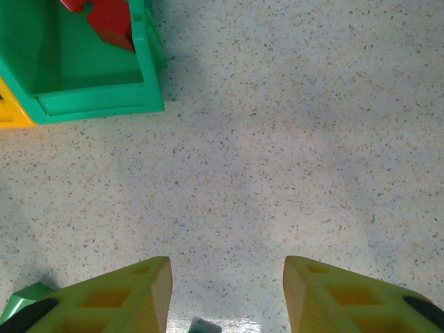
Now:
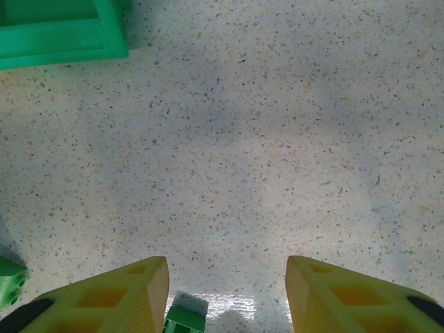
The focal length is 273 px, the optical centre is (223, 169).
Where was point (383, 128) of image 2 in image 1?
[376, 173]
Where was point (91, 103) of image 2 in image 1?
[123, 149]
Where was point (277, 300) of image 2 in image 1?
[284, 327]
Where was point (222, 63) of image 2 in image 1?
[236, 116]
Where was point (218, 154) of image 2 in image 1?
[232, 194]
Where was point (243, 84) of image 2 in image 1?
[253, 134]
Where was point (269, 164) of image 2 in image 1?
[276, 204]
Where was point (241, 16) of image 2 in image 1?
[252, 77]
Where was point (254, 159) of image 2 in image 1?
[264, 200]
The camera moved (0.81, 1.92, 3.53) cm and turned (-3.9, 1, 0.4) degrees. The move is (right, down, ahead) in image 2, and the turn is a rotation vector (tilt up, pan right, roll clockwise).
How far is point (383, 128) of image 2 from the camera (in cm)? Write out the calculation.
Same point in image 1: (376, 173)
Lens distortion: small
Without the rotation = (376, 173) rotated by (3.9, -1, -0.4) degrees = (370, 153)
Disparity in y = 153 − 128 = 25 px
Pixels from centre = 153 − 169 = -16 px
Depth = (focal length × move down − pixels from centre × move ahead) / disparity = (273 × 1.92 − (-16) × 3.53) / 25 = (524.16 − (-56.48)) / 25 = 580.64 / 25 = 23.2 cm
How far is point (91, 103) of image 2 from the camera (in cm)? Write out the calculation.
Same point in image 1: (123, 149)
Lens distortion: small
Without the rotation = (123, 149) rotated by (3.9, -1, -0.4) degrees = (117, 131)
Disparity in y = 131 − 103 = 28 px
Pixels from centre = 131 − 169 = -38 px
Depth = (focal length × move down − pixels from centre × move ahead) / disparity = (273 × 1.92 − (-38) × 3.53) / 28 = (524.16 − (-134.14)) / 28 = 658.3 / 28 = 23.5 cm
